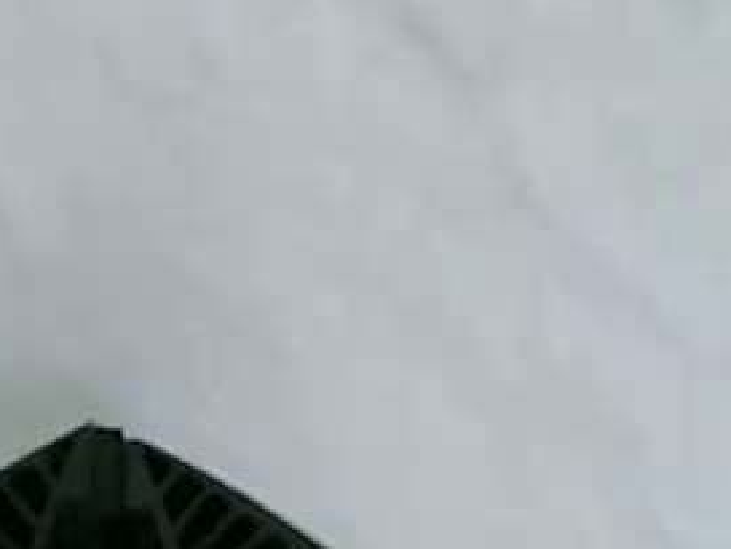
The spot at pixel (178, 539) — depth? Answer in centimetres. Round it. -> 11 cm
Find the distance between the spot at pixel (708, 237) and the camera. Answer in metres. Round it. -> 0.13 m
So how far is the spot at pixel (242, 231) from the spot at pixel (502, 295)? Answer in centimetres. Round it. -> 3 cm
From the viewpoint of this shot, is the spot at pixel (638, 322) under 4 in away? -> no
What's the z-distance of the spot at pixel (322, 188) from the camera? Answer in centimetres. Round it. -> 13 cm
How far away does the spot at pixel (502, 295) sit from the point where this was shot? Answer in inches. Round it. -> 5 in
